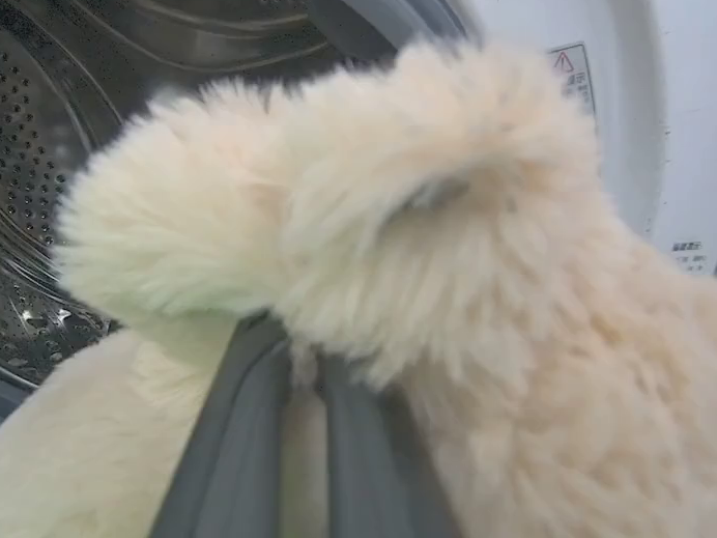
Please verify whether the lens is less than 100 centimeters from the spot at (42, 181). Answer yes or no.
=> Yes.
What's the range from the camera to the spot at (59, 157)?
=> The depth is 53.6 centimeters.
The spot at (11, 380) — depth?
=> I'd estimate 32.2 centimeters.
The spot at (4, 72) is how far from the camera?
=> Its depth is about 48.4 centimeters.
